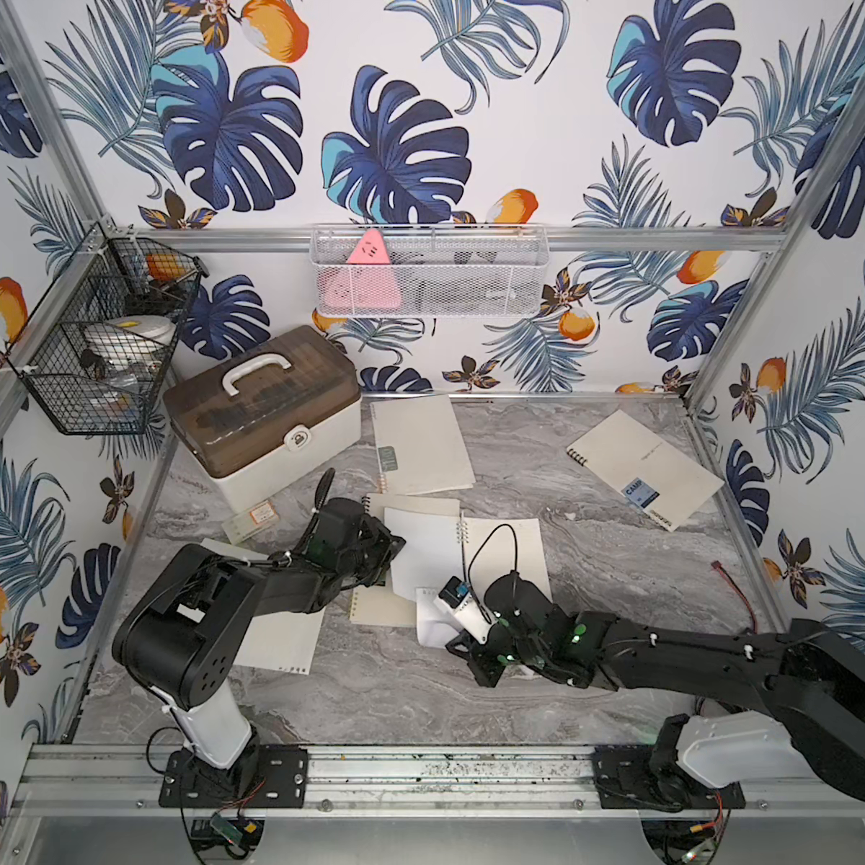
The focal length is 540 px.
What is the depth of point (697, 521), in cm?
103.4
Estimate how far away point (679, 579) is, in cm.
95.8
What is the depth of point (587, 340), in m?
1.153
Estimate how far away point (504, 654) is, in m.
0.718
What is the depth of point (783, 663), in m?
0.467
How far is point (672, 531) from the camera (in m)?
1.017
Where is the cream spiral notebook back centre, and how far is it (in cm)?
(419, 447), 114.1 cm
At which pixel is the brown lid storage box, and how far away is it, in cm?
(259, 417), 91.9 cm
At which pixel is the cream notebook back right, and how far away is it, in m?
(654, 475), 1.105 m
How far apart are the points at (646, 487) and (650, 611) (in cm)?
26.3
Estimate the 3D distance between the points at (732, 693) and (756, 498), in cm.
69.5
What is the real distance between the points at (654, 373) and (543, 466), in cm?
36.6
